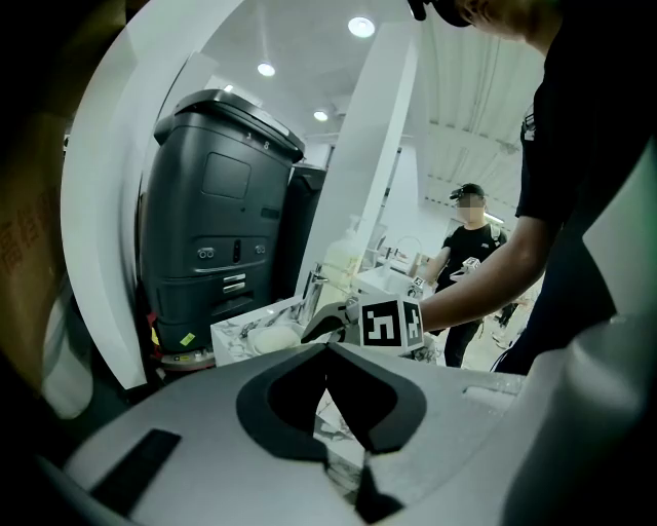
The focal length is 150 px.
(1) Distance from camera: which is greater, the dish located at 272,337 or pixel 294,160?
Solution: Looks like pixel 294,160.
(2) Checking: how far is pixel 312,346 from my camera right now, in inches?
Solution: Around 3.9 inches.
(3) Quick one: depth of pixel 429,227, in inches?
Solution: It's 179.7 inches away.
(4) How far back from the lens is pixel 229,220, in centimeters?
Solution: I'd estimate 46.4 centimeters.
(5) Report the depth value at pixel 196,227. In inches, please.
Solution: Around 15.0 inches.
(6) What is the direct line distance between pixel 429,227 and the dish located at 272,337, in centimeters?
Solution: They're about 567.6 centimeters apart.
